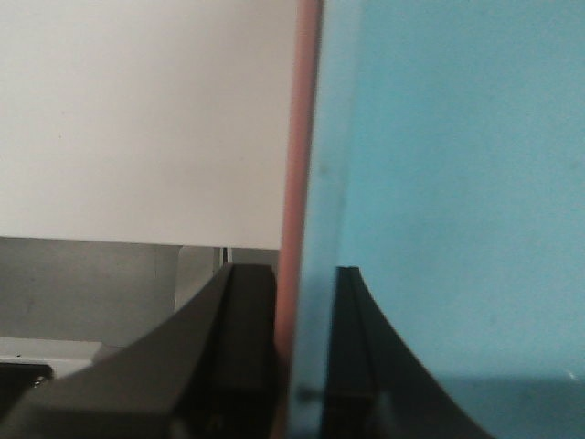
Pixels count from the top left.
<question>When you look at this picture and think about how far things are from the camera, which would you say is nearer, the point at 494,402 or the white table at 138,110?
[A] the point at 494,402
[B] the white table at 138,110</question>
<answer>[A]</answer>
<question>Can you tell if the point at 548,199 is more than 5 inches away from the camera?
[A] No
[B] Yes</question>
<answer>[B]</answer>
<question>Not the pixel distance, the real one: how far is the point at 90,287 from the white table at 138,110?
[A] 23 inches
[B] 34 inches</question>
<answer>[B]</answer>
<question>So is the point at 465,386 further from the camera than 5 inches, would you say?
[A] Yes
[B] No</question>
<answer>[A]</answer>
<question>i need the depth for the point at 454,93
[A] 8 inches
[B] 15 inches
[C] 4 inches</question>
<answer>[A]</answer>
